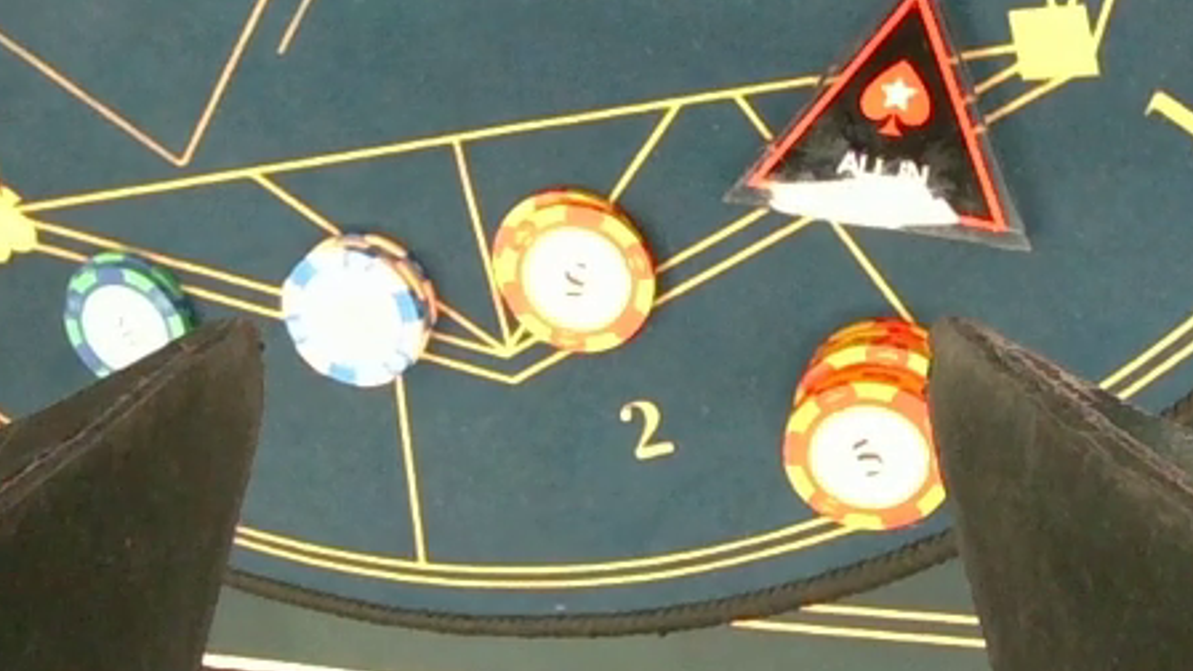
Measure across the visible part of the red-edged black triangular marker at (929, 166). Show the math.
Physical size ≈ 5.8 cm
Opposite edges: (827, 82), (1024, 244)
Size in pixels = sqrt((1024 - 827)^2 + (244 - 82)^2) = 255 px
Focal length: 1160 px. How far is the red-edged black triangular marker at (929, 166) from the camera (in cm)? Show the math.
Distance = focal length * physical size / size in pixels = 1160 * 5.8 / 255 = 26.4 cm
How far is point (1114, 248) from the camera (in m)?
0.263
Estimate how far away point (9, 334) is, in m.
0.352
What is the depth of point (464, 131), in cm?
29.3
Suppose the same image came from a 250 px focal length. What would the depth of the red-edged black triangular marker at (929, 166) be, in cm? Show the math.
Distance = focal length * physical size / size in pixels = 250 * 5.8 / 255 = 5.7 cm
